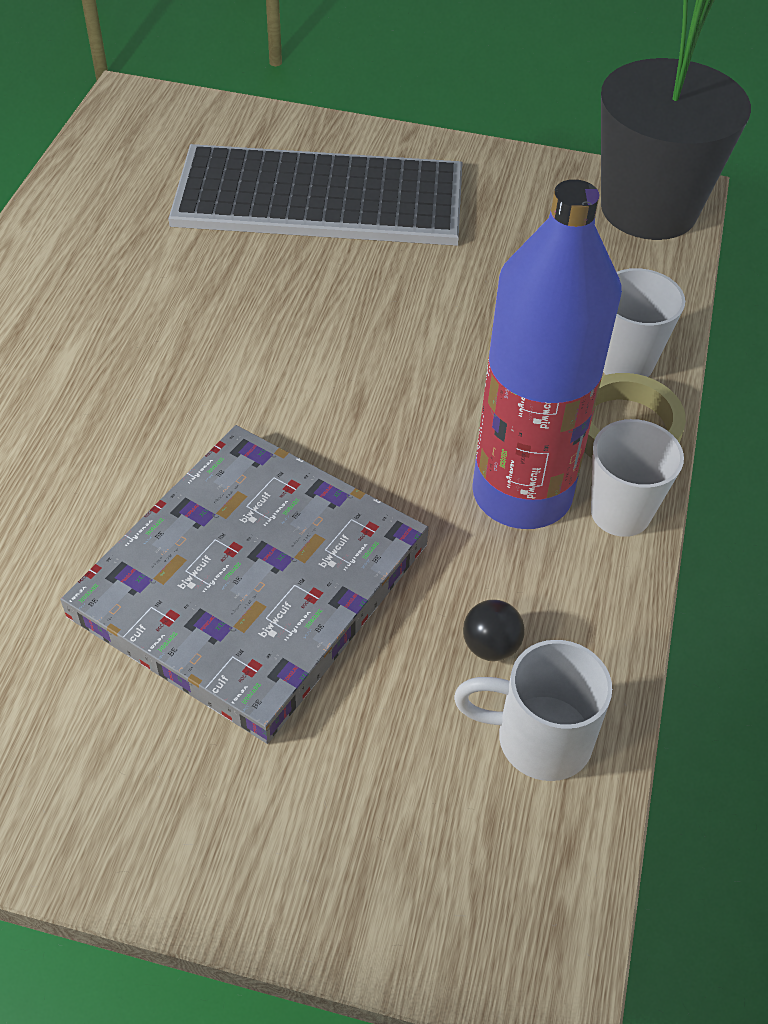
deeper of the bottle located at (x=545, y=364) and the spot at (x=608, y=177) = The spot at (x=608, y=177)
estimated depth of the box located at (x=247, y=579) = 0.94 m
the spot at (x=204, y=125) camera range = 1.36 m
